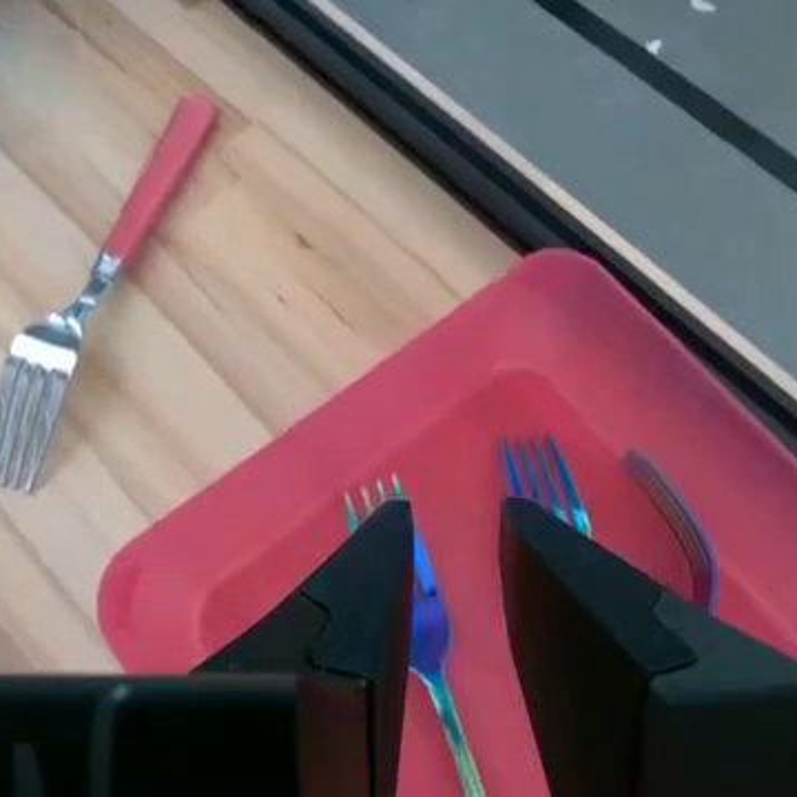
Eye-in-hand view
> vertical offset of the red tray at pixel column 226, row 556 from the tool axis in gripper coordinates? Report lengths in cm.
8.9 down
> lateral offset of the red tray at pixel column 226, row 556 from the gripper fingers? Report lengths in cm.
7.3 to the left
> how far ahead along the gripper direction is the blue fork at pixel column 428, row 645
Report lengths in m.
0.107
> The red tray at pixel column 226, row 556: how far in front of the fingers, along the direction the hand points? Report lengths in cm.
12.9
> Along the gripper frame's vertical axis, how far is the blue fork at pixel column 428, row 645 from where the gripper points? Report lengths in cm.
11.0 down
